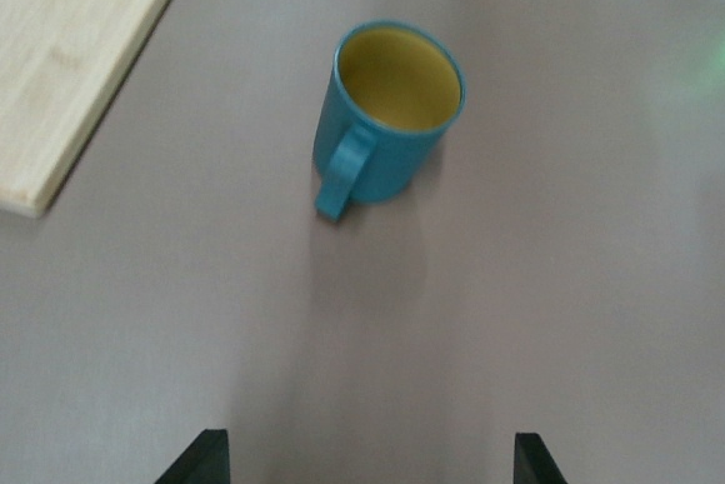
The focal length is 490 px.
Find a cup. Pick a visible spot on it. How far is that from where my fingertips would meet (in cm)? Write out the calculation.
Where the fingertips would meet: at (373, 442), depth ~ 16.4 cm
Cup: at (395, 94), depth ~ 33.2 cm
Forward = object depth - fingertip depth = 33.2 - 16.4 = 16.8 cm
Right of the fingertips ~ 0.5 cm
Down from the fingertips ~ -17.5 cm
Total distance = sqrt(forward**2 + right**2 + down**2) = sqrt(16.8**2 + 0.5**2 + (-17.5)**2) = 24.3 cm
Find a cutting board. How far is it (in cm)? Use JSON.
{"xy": [73, 35], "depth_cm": 30.9}
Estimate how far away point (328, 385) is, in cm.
30.3
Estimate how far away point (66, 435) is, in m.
0.250
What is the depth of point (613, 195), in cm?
44.7
